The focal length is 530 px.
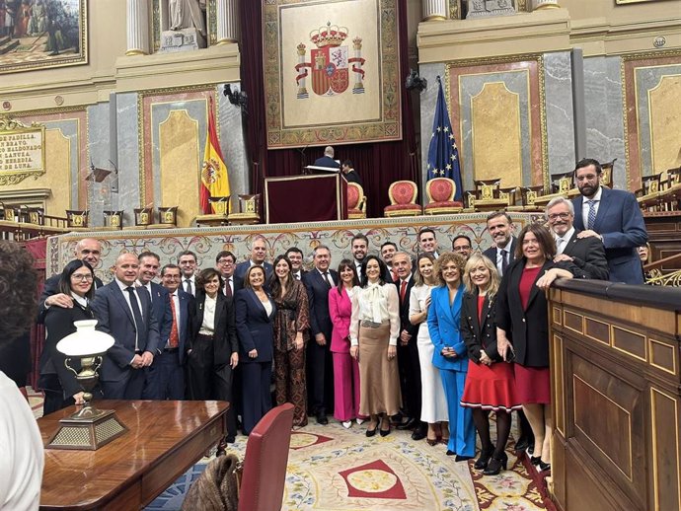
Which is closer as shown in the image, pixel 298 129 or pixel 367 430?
pixel 367 430

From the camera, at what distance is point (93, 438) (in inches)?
73.0

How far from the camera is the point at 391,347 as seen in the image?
13.0 feet

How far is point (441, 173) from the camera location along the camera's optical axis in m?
8.34

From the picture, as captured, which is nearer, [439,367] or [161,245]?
[439,367]

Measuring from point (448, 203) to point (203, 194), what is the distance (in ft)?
14.2

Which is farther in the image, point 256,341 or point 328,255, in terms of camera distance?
point 328,255

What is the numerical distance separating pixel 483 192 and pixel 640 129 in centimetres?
344

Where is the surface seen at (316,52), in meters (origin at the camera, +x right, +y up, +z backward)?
(-0.44, 3.66, -9.56)

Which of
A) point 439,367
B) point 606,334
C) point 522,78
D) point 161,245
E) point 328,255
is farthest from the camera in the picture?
point 522,78

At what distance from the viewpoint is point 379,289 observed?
4.09m

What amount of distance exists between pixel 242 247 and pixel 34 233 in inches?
184

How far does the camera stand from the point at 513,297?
9.39 ft

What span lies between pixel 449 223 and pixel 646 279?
1844 millimetres

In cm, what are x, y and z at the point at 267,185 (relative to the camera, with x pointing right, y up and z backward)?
(-86, 83, -631)

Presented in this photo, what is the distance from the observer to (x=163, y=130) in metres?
9.69

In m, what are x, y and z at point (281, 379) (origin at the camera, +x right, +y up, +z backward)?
(-0.48, -1.01, -4.34)

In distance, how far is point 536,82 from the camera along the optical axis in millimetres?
8547

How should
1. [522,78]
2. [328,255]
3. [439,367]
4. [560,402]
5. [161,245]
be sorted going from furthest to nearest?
[522,78] > [161,245] > [328,255] > [439,367] > [560,402]

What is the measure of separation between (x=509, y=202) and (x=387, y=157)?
2.45 m

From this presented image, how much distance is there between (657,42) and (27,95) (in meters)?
11.9

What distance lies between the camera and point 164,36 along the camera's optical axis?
9977 millimetres

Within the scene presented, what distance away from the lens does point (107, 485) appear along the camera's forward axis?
4.97 feet
